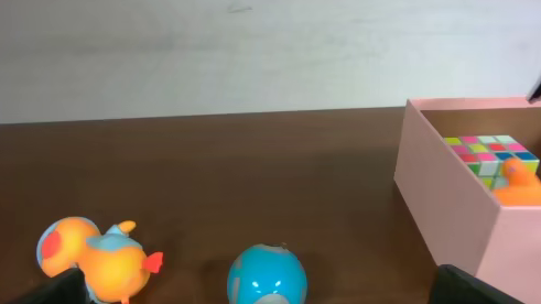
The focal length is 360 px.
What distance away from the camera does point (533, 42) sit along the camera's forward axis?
57.6cm

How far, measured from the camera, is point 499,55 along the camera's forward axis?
58.5 cm

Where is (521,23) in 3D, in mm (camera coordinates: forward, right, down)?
(561, 390, -199)

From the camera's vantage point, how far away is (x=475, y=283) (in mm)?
79

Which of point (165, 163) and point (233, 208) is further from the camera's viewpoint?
point (165, 163)

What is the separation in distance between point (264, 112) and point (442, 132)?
1.005ft

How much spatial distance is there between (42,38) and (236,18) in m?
0.308

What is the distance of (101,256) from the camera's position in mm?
270

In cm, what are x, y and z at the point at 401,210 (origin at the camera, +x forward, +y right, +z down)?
(38.2, 14.0, 6.3)

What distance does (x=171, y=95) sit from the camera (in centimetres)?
60.6

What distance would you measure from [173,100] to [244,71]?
0.132 m

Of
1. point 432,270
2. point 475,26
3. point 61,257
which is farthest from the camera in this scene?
point 475,26

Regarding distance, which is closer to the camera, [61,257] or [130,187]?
[61,257]

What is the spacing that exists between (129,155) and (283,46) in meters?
0.288

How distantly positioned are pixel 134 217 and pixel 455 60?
1.771 ft

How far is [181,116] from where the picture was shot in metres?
0.623

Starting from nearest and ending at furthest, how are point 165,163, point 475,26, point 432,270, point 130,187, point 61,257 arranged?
1. point 61,257
2. point 432,270
3. point 130,187
4. point 165,163
5. point 475,26

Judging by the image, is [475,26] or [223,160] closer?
[223,160]

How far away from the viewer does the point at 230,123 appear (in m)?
0.588

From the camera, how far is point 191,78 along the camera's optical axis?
1.945 feet

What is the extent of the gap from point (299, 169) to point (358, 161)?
8.0 centimetres

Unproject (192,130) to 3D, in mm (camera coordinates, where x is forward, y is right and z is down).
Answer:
(572, -125, -34)

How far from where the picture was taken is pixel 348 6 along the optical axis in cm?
54.4
